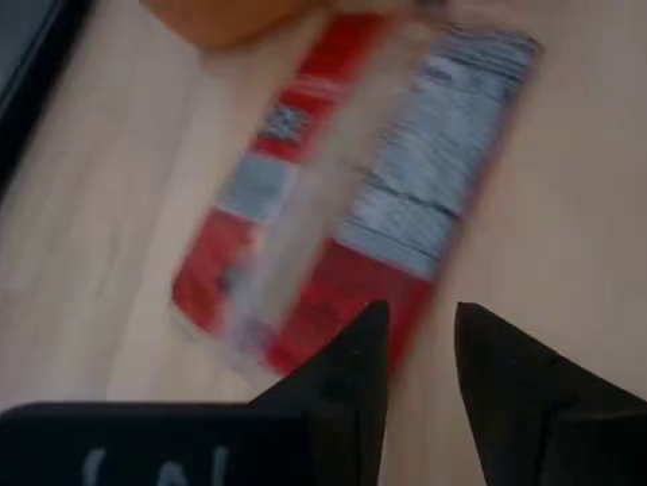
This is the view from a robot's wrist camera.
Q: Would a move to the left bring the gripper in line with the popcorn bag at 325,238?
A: yes
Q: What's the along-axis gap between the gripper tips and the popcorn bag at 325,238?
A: Around 5.3 centimetres forward.
